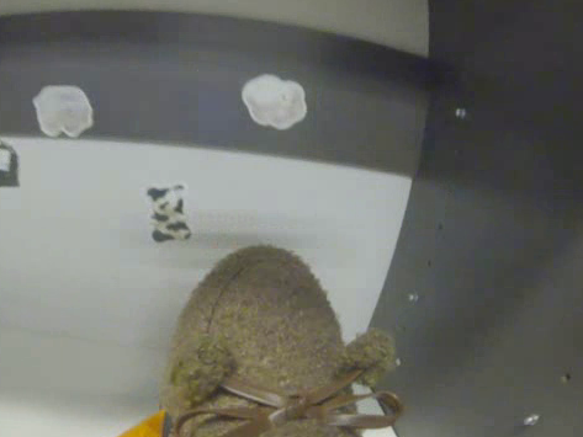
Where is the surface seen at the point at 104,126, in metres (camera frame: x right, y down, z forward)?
(-0.136, -0.082, 0.265)

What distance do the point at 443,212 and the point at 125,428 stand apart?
0.952ft

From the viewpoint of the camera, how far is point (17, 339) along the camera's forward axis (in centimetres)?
27.2

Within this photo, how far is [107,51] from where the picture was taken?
0.825 feet

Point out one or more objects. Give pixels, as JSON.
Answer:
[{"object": "fuzzy brown shoe", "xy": [271, 362]}]

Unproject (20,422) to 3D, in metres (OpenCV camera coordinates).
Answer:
(-0.174, 0.160, 0.186)

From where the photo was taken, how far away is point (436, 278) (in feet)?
0.925

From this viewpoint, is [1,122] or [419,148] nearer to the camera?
[1,122]

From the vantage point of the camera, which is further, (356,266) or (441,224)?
(356,266)

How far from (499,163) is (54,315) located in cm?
37.6

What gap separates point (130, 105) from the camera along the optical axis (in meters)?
0.267

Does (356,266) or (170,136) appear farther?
(356,266)

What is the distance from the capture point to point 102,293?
0.979 ft

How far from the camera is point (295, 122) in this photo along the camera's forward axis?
300mm

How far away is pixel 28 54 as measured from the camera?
0.765 ft

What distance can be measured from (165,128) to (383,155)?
177 mm

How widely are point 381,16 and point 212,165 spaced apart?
0.211 meters

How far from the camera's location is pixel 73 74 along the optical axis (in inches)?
9.79
